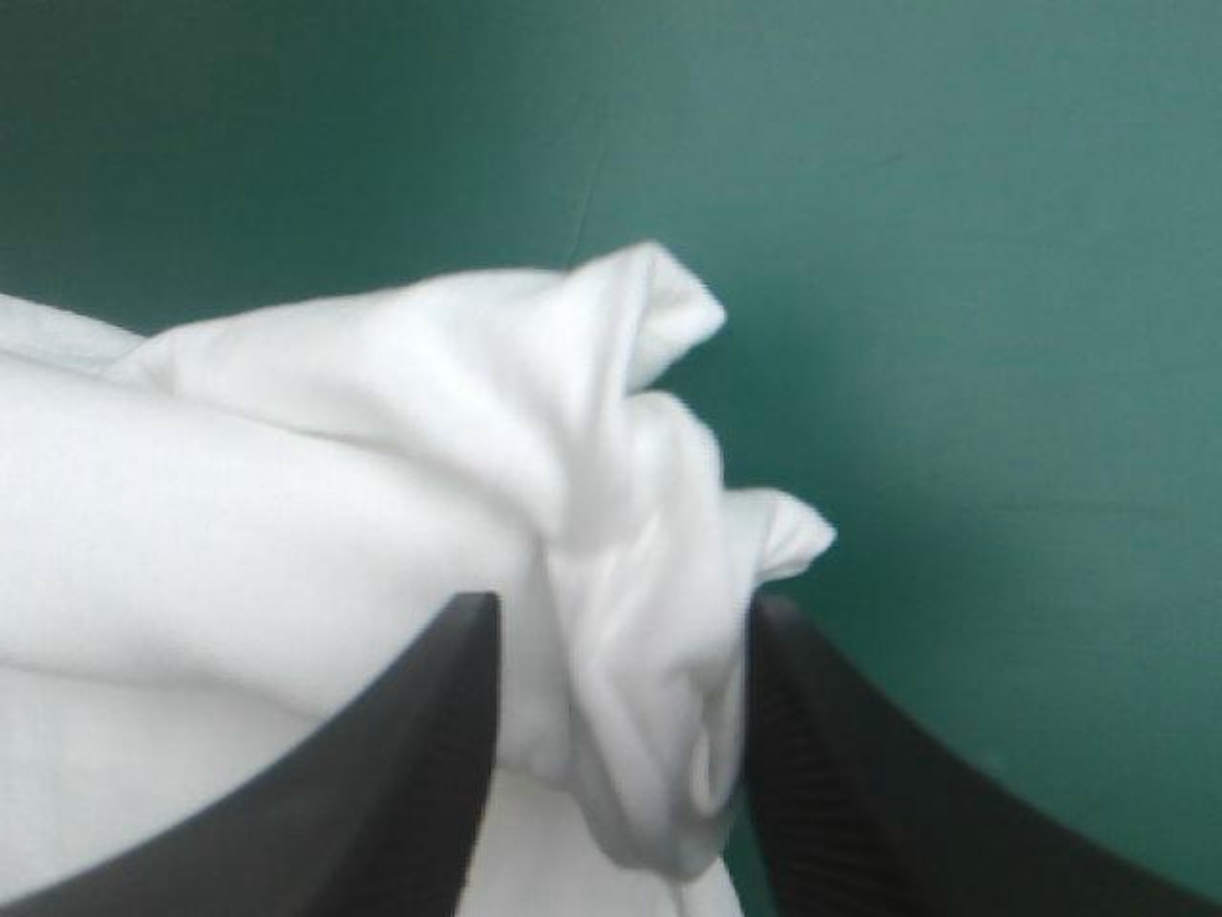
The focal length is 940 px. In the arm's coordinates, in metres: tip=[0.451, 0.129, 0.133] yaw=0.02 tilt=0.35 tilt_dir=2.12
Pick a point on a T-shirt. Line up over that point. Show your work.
T-shirt: pixel (619, 612)
Going straight down, the gripper lands at: (618, 662)
Gap right in the image ≈ 0.000 m
Gap up in the image ≈ 0.007 m
Image right, in the arm's axes = (cos(yaw), sin(yaw)) = (cos(0.02), sin(0.02)) = (1.000, 0.020)
Image up, in the arm's axes = (-sin(yaw), cos(yaw)) = (-0.020, 1.000)
Move = gap right × image right + gap up × image up = 0.000 × (1.000, 0.020) + 0.007 × (-0.020, 1.000) = (0.000, 0.007) m
New position = tip + move = (0.451, 0.129) + (0.000, 0.007) = (0.451, 0.136) m
Length of the move = √(0.000² + 0.007²) = 0.007 m
Lined up before moving (within 0.02 m)? 0.007 < 0.02, so yes
